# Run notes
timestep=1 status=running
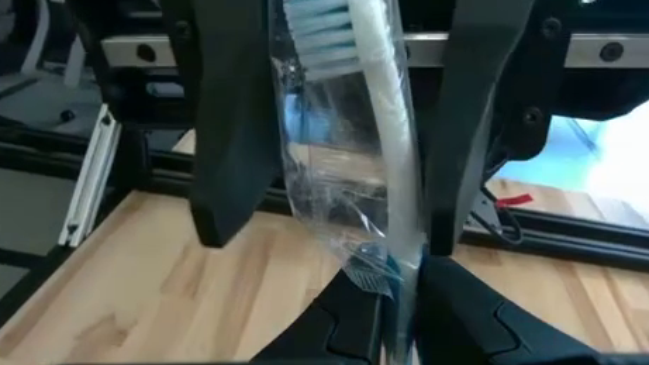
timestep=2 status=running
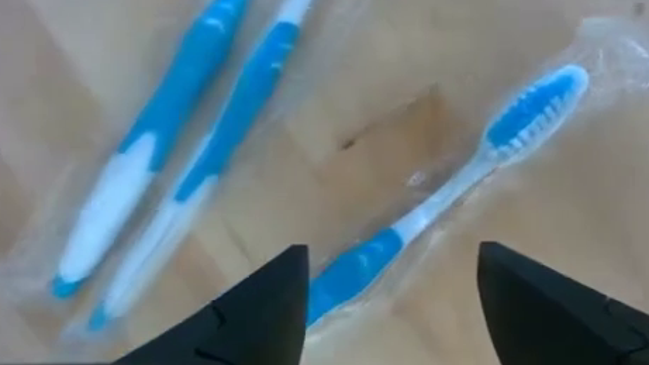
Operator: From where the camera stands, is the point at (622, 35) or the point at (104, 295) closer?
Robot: point at (622, 35)
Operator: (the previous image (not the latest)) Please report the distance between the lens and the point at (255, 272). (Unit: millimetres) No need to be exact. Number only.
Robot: 459
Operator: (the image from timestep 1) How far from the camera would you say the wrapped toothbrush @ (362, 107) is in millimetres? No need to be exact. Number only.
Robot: 88
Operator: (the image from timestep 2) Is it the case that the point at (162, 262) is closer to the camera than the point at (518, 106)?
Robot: No
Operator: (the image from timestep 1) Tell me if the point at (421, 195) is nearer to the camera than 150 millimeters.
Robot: Yes
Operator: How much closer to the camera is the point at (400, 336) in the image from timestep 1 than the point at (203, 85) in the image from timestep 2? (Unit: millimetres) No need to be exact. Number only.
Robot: 49
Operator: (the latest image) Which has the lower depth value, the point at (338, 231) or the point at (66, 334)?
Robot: point at (338, 231)
